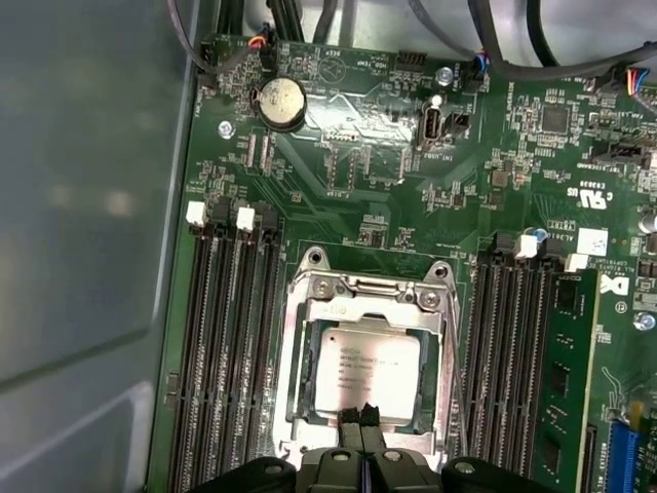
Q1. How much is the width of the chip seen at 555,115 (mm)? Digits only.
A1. 12

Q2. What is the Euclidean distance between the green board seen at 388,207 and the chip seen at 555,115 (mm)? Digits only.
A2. 87

